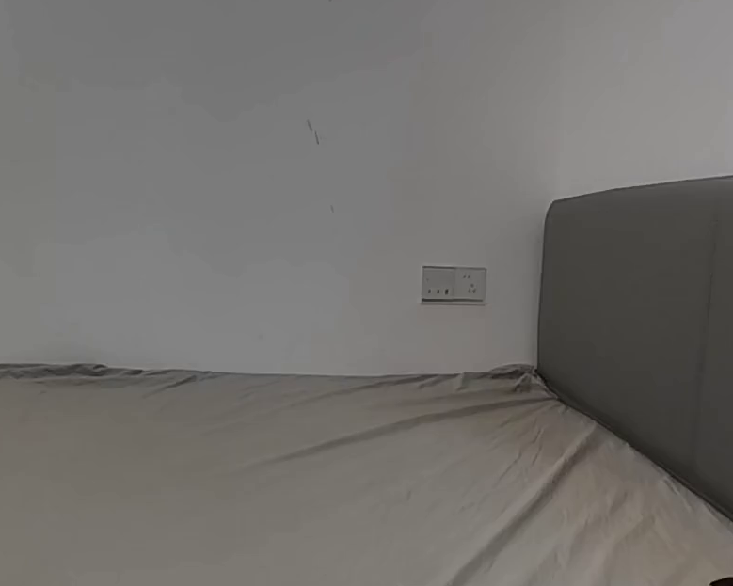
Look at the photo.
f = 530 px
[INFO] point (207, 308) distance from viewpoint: 1424 millimeters
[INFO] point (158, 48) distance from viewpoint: 1347 millimeters
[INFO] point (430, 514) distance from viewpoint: 687 millimeters
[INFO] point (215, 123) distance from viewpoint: 1379 millimeters
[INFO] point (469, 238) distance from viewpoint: 1450 millimeters
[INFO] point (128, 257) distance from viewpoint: 1396 millimeters
